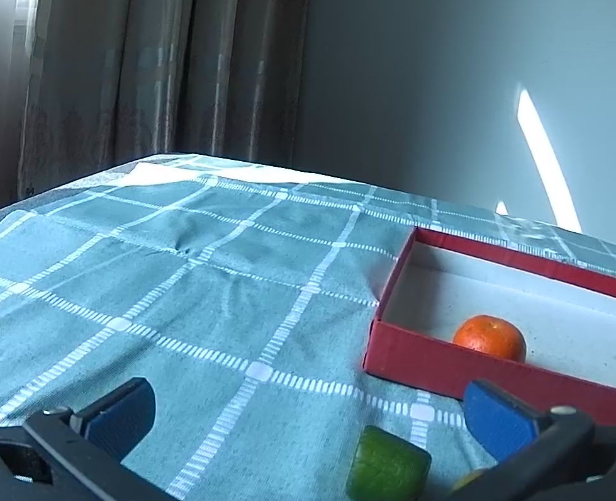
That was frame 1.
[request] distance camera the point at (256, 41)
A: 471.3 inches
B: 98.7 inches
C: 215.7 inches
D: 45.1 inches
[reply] D
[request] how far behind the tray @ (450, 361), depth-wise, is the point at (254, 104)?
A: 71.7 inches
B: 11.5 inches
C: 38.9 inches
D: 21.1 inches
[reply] C
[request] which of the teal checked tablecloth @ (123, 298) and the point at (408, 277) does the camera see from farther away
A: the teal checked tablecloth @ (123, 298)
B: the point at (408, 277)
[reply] B
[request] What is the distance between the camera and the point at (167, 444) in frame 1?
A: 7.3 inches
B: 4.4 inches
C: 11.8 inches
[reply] A
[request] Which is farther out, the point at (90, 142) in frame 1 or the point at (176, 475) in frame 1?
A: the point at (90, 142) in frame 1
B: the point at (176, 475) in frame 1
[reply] A
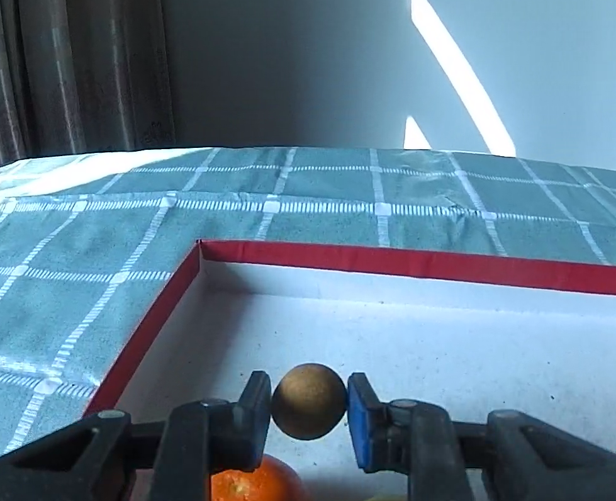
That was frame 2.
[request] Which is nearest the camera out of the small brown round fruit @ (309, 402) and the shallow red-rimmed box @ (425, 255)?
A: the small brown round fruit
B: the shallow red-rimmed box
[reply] A
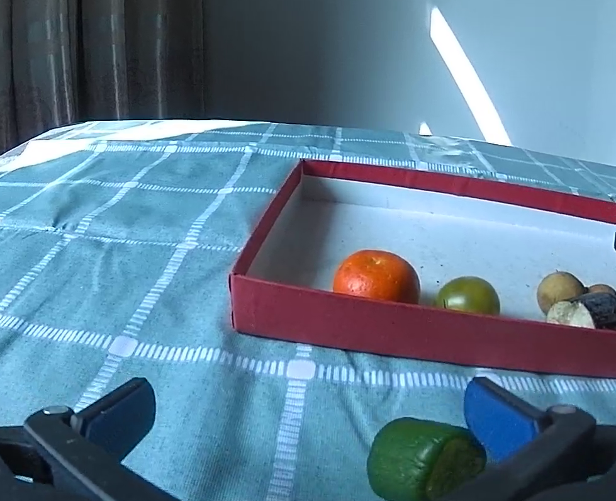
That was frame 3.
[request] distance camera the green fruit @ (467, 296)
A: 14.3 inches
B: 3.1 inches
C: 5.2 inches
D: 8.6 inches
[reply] D
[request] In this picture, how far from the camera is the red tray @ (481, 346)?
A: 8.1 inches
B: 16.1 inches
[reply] A
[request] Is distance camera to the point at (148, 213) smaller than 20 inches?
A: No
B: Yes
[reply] B
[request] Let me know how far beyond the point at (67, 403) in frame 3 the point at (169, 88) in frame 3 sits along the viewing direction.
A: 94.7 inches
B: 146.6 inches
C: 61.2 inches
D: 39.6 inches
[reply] D
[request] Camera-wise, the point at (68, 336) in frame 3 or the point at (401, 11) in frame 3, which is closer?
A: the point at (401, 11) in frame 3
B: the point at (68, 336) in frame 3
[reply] B
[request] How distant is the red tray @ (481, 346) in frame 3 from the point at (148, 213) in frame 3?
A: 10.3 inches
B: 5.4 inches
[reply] A
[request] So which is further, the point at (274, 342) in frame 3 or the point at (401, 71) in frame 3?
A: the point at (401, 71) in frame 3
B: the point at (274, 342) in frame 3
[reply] A
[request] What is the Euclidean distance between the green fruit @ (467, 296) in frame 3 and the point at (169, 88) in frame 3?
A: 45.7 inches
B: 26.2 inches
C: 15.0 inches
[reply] A
